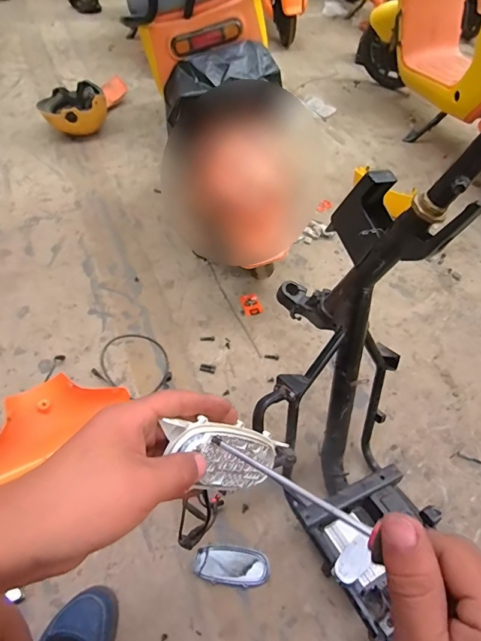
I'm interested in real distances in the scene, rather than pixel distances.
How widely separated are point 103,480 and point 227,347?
78.7cm

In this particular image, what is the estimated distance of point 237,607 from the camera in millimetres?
650

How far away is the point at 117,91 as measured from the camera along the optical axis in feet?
6.081

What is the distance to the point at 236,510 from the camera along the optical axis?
0.742 metres

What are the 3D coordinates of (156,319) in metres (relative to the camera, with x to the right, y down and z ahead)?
(-0.226, -0.002, 1.038)

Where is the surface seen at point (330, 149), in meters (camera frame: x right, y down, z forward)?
(0.405, -0.769, 1.723)

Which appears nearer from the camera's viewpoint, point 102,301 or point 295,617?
point 295,617

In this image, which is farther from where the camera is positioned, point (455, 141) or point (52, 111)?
point (455, 141)

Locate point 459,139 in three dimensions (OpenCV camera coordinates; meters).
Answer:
(0.970, -0.800, 1.698)

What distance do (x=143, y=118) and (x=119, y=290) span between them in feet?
3.617

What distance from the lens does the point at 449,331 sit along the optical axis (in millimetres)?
1092

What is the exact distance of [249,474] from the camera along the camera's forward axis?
0.328 m

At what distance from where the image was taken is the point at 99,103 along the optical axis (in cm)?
152.8

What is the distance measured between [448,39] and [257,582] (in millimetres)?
2334

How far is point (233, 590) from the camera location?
0.665 m

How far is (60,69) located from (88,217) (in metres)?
1.326

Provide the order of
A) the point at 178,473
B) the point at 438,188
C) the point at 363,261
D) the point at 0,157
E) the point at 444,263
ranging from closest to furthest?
the point at 178,473, the point at 438,188, the point at 363,261, the point at 444,263, the point at 0,157

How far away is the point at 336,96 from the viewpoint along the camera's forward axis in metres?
2.139

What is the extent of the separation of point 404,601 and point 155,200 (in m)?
1.382

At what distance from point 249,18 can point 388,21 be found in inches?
63.86

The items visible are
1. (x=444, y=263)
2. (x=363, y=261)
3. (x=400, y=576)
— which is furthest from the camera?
(x=444, y=263)

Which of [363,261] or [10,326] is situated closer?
[363,261]

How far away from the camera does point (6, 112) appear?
1.718m
